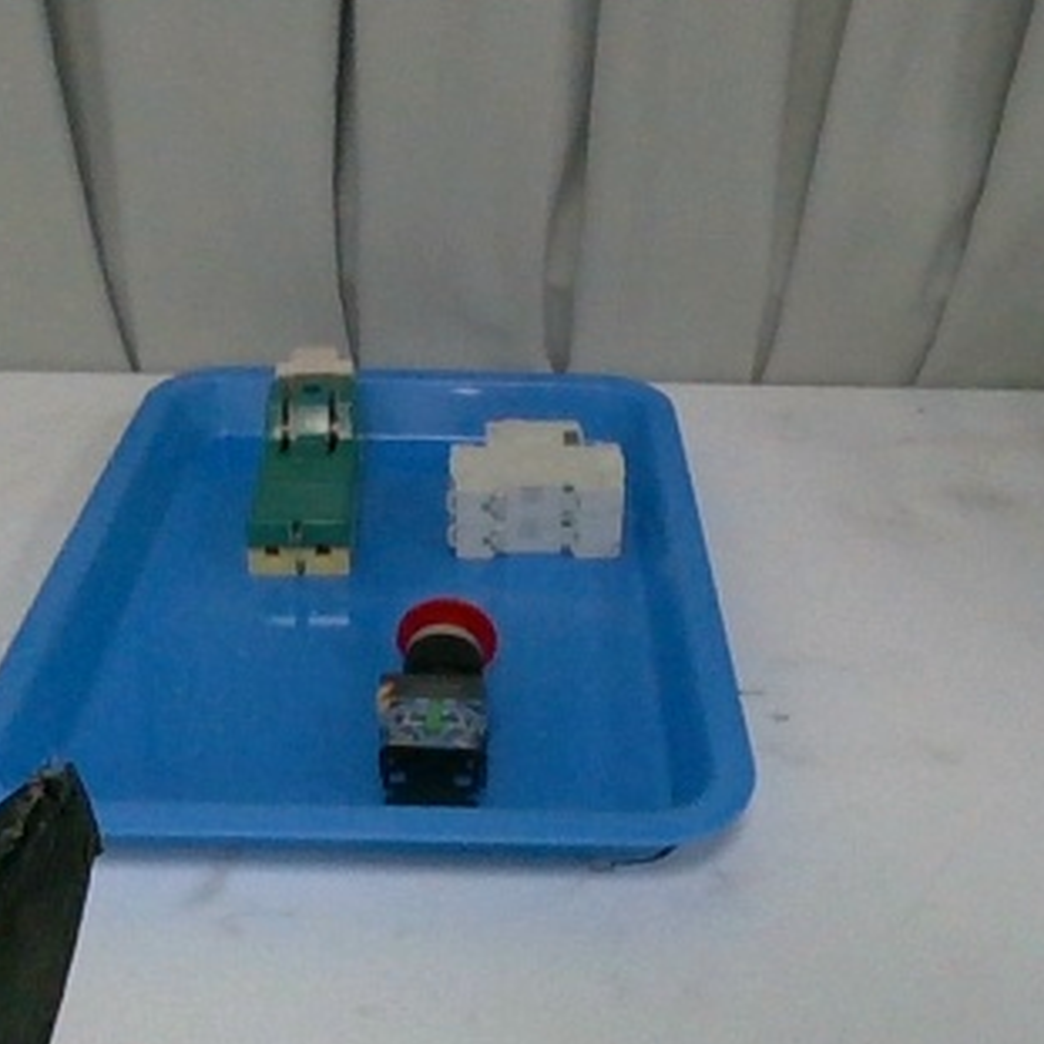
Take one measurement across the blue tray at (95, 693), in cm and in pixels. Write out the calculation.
Physical span ≈ 25.9 cm
Edges: (39, 600), (720, 619)
Apparent span = √((720 − 39)² + (619 − 600)²) = 681 px
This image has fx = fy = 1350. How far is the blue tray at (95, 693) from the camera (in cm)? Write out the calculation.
Distance from the camera = focal length × physical span ÷ apparent span = 1350 × 25.9 ÷ 681 = 51.3 cm
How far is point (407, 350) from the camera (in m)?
0.73
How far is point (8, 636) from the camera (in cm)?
54.1
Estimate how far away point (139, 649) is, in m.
0.54
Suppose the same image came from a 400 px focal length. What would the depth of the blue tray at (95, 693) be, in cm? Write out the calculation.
Distance from the camera = focal length × physical span ÷ apparent span = 400 × 25.9 ÷ 681 = 15.2 cm
